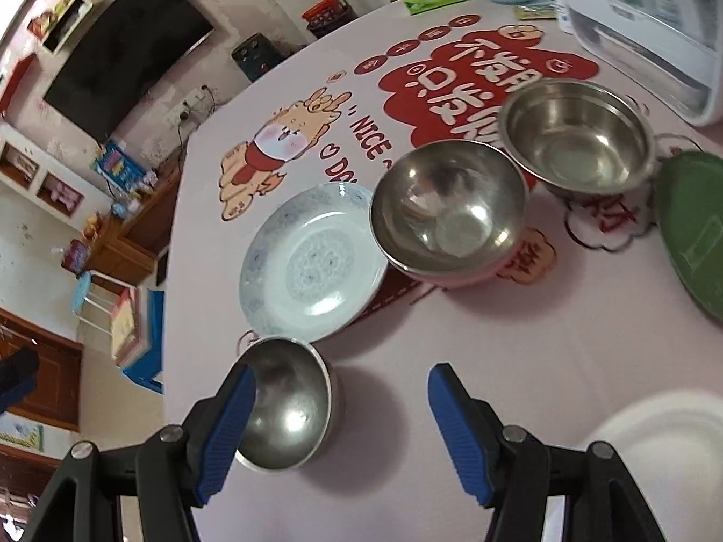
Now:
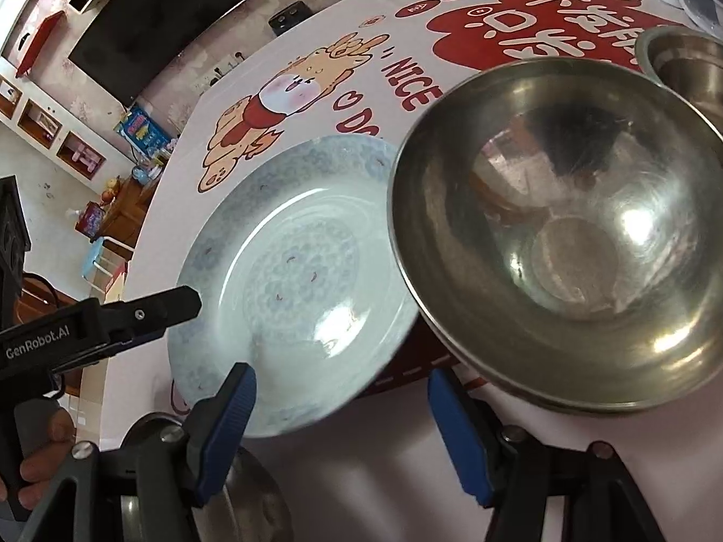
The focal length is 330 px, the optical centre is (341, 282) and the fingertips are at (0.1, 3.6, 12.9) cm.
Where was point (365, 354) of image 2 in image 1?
[365, 292]
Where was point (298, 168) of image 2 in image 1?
[309, 202]
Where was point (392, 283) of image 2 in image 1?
[375, 257]
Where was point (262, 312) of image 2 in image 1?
[301, 287]
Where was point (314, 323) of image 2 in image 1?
[335, 286]
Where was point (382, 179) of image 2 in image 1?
[361, 206]
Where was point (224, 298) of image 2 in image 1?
[273, 284]
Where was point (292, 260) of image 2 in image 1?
[314, 256]
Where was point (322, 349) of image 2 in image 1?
[341, 297]
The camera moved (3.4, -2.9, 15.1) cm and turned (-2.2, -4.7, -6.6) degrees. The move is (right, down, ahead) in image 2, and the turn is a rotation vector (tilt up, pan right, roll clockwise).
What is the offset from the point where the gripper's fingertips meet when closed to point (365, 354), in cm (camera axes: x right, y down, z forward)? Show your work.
In image 1: (365, 292)
Lens distortion: small
With the camera's turn undone = (365, 292) rotated by (2.2, 4.7, 6.6) degrees = (392, 284)
Disparity in y = 284 - 354 = -70 px
Pixels from centre = 284 - 282 = 2 px
Depth = (focal length * move down - pixels from centre * move ahead) / disparity = (330 * (-2.9) - 2 * 15.1) / (-70) = (-957 - 30.2) / (-70) = -987.2 / (-70) = 14.1 cm
Right of the camera = (x - centre x) * depth / focal length = (365 - 341) * 14.1 / 330 = 1.0 cm
Down from the camera = (y - centre y) * depth / focal length = (354 - 282) * 14.1 / 330 = 3.1 cm
From the fingertips = (right, down, depth) - fingertips = (1.0, 3.1, 14.1) - (0.1, 3.6, 12.9) = (0.9, -0.5, 1.2) cm
Between the fingers? maybe
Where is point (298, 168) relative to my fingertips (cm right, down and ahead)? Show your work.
In image 1: (309, 202)
Lens distortion: small
With the camera's turn undone = (309, 202) rotated by (2.2, 4.7, 6.6) degrees = (346, 187)
Disparity in x = 346 - 298 = 48 px
Pixels from centre = 346 - 341 = 5 px
Depth = (focal length * move right - pixels from centre * move ahead) / disparity = (330 * 3.4 - 5 * 15.1) / 48 = (1122 - 75.5) / 48 = 1046.5 / 48 = 21.8 cm
Right of the camera: about -3.0 cm
Down from the camera: about -7.8 cm
From the fingertips = (right, down, depth) - fingertips = (-3.0, -7.8, 21.8) - (0.1, 3.6, 12.9) = (-3.1, -11.4, 8.9) cm
Between the fingers? no
